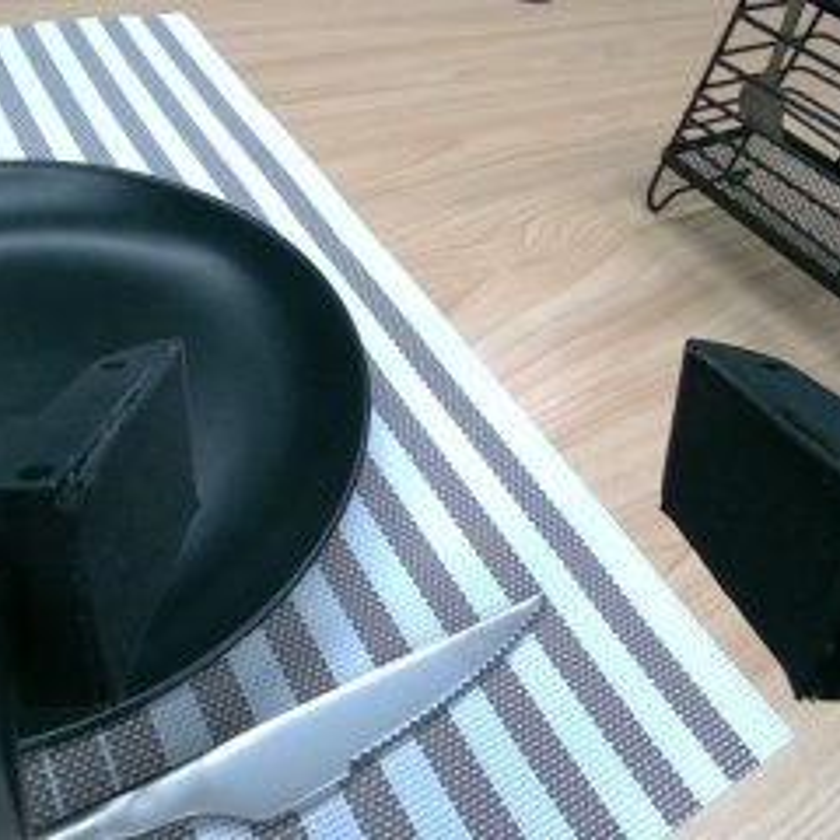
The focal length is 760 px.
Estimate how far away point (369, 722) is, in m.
0.190
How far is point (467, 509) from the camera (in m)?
0.240
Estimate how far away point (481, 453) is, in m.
0.255
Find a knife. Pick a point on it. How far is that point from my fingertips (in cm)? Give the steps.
Where the fingertips would meet: pixel (422, 387), depth: about 10.8 cm
Knife: pixel (323, 743), depth: about 18.5 cm
Forward = object depth - fingertip depth = 18.5 - 10.8 = 7.7 cm
Right of the fingertips: about -2.1 cm
Down from the fingertips: about 8.3 cm
Distance = sqrt(forward^2 + right^2 + down^2) = sqrt(7.7^2 + (-2.1)^2 + 8.3^2) = 11.5 cm
